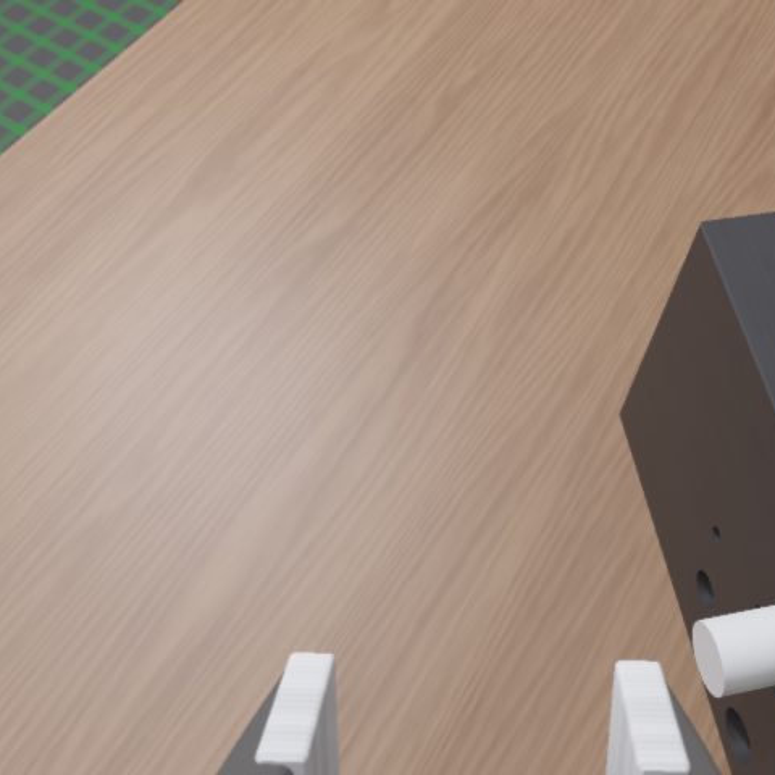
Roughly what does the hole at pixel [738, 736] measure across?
14 mm

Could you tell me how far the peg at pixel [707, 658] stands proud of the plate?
22 mm

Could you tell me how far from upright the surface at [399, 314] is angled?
90 deg

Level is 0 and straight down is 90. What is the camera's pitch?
61 deg

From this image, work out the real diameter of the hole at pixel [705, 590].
11 mm

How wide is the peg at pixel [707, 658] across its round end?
14 mm

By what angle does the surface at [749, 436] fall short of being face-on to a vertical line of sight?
90 deg

